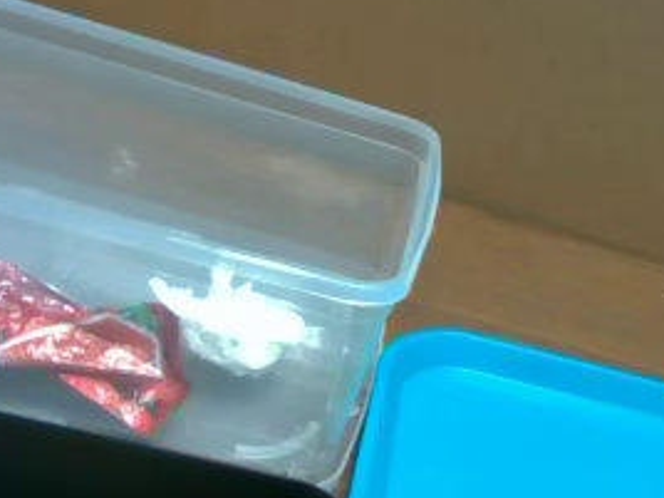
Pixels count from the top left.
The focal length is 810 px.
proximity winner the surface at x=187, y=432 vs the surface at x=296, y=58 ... the surface at x=187, y=432
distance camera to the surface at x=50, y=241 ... 28.2 cm
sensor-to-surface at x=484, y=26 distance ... 56.3 cm
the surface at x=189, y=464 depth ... 26.6 cm
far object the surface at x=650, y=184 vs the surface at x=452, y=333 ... the surface at x=650, y=184
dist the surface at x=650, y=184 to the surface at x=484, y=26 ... 16.9 cm
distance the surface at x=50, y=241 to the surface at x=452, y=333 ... 21.0 cm
